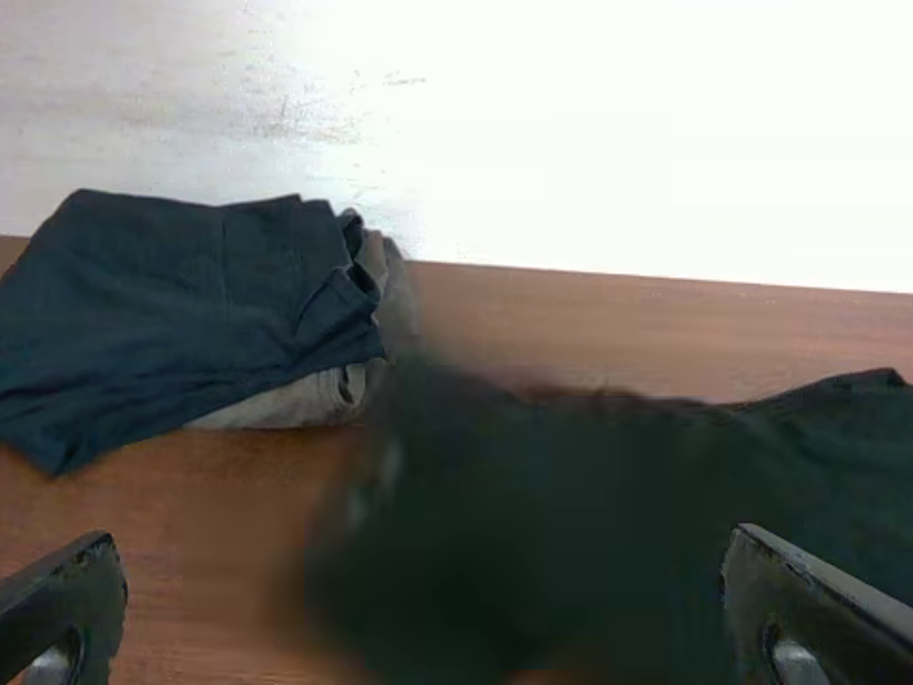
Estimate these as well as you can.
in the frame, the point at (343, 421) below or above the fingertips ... above
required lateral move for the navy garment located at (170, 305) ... left
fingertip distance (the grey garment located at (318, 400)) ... 0.281 m
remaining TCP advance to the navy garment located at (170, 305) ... 0.299 m
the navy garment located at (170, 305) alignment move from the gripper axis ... left by 0.167 m and down by 0.081 m
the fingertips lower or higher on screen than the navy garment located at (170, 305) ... lower
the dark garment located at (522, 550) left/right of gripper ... right
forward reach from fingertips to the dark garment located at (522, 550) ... 0.161 m
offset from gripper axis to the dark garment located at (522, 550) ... right by 0.048 m and down by 0.157 m
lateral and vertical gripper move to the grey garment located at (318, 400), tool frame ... left by 0.065 m and down by 0.120 m
